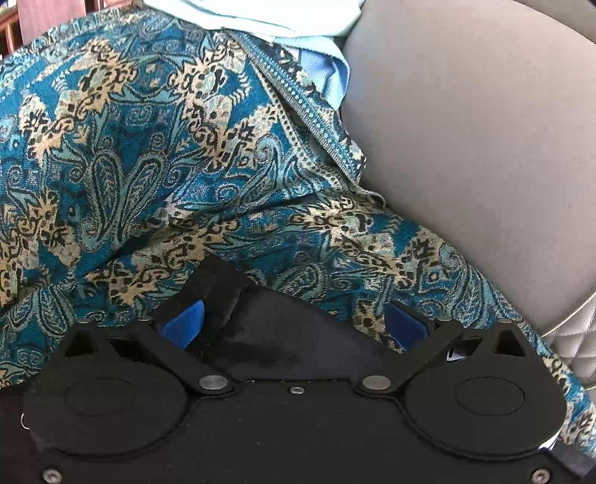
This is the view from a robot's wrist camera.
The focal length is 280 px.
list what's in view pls A patterned cloth, a folded light blue fabric, grey upholstery, a black strip of material and the black gripper with blue pads.
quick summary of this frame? A black gripper is over a paisley cloth draped across grey upholstered seating, with light blue fabric at the top.
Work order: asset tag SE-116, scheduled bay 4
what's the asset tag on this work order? The asset tag is SE-116.
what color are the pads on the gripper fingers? blue
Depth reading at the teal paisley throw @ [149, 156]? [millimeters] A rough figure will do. I'd say 176 mm.
